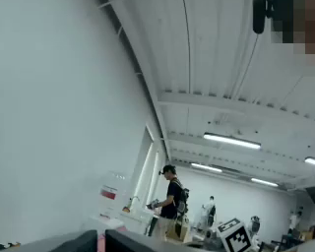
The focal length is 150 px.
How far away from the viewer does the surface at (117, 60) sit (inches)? I'd say 62.6 inches.
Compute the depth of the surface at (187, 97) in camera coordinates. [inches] It's 106.4 inches away.
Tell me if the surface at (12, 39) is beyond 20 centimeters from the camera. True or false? true
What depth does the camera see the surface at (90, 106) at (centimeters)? 116.4 centimeters.
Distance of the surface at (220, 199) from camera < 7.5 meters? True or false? true
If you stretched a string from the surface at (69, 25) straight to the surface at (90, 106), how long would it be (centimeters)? Roughly 64.5 centimeters in a straight line.
